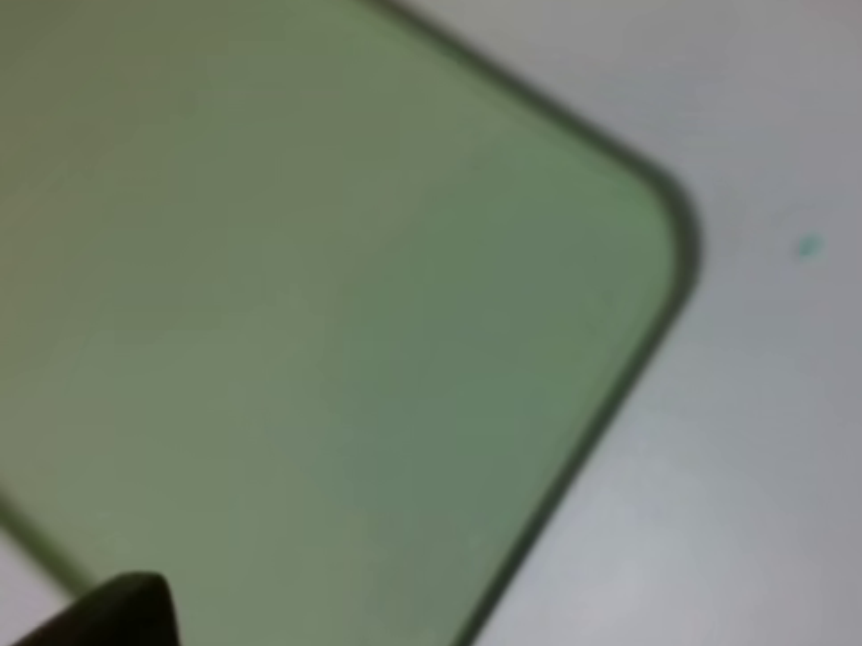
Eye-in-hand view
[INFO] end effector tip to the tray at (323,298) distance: 32.2 cm.
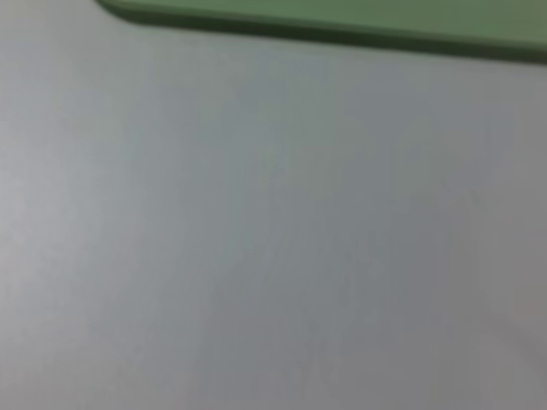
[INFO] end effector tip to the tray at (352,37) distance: 26.7 cm.
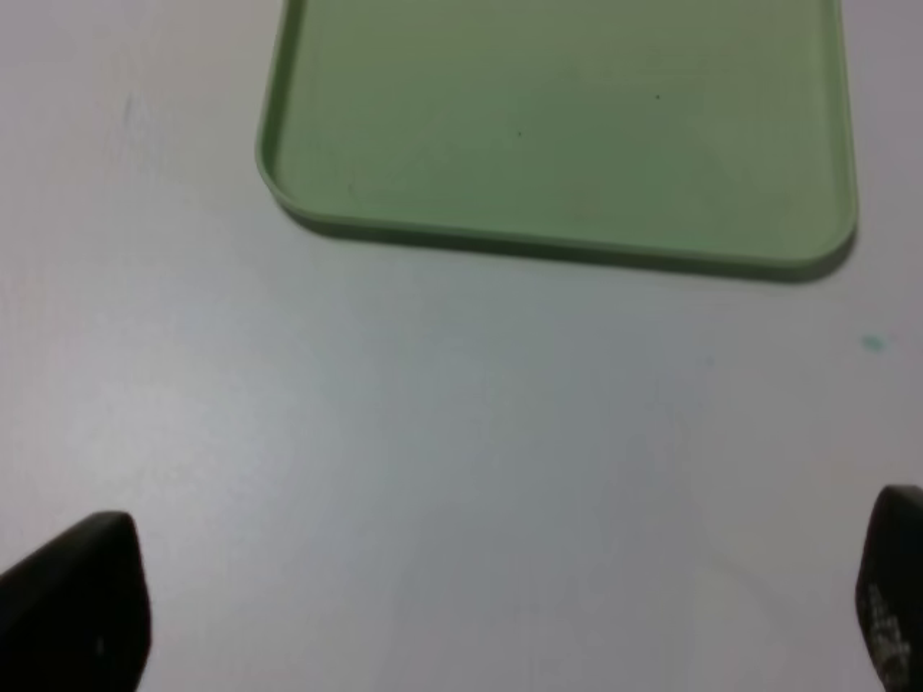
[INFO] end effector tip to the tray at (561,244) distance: 26.1 cm.
